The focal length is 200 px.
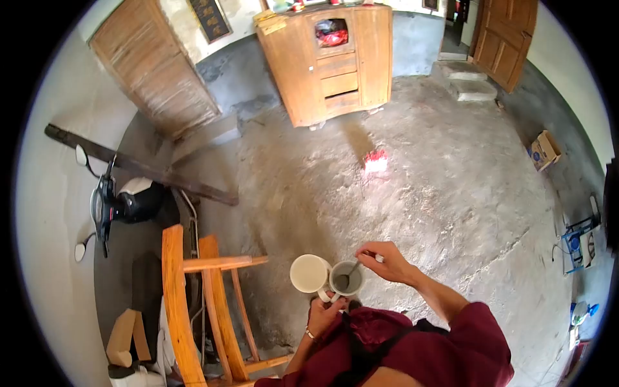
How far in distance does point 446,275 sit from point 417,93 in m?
1.983

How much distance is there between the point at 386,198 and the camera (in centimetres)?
148.4

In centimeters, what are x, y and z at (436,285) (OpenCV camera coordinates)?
(23.4, 15.9, 32.2)

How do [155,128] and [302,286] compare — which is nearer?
[302,286]

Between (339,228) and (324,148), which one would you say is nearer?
(339,228)

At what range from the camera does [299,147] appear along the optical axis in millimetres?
1870

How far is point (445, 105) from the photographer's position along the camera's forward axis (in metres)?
1.761

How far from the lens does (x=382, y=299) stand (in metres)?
1.189

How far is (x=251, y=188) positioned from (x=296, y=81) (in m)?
1.033

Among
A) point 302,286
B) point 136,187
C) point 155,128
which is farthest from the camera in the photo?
point 155,128

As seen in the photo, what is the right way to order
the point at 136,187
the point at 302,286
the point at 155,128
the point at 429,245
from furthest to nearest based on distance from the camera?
1. the point at 155,128
2. the point at 429,245
3. the point at 136,187
4. the point at 302,286

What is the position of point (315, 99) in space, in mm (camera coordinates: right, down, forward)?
(-28, -937, 1556)

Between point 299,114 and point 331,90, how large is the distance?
0.371 metres

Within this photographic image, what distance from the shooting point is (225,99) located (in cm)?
174.4

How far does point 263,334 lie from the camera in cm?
123.2

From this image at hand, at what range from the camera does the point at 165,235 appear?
2.370 ft

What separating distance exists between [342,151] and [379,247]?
1507mm

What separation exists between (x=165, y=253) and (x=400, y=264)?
3.064ft

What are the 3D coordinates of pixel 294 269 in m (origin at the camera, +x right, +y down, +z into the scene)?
(-0.056, 0.146, 0.437)

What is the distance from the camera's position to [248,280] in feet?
4.712

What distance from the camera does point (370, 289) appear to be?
48.65 inches

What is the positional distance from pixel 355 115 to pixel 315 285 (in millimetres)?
1878

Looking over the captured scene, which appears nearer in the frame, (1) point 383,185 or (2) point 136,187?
(2) point 136,187
